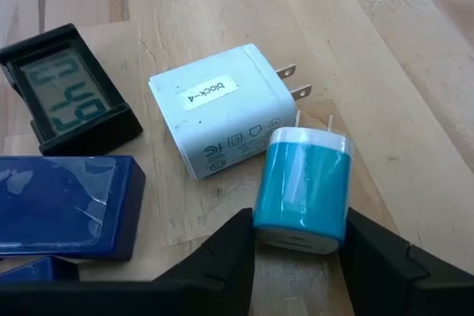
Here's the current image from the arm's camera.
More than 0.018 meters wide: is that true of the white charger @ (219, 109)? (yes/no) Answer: Yes.
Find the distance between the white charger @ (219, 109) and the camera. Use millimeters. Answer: Roughly 97 millimeters.
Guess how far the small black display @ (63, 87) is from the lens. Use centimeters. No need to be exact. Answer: Roughly 12 centimeters.
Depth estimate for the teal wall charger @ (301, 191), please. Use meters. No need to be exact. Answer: Roughly 0.09 meters.
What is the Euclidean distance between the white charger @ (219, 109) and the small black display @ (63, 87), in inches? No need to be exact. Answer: Roughly 3 inches.
